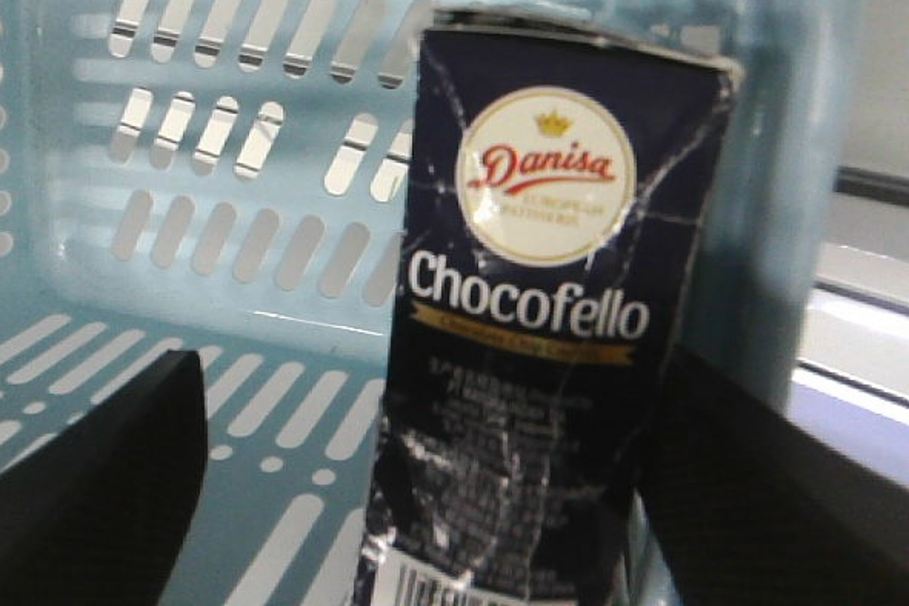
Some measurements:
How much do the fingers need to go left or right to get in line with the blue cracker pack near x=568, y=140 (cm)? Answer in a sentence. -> Measured left/right from the fingertips, the blue cracker pack near x=568, y=140 sits 1.9cm right.
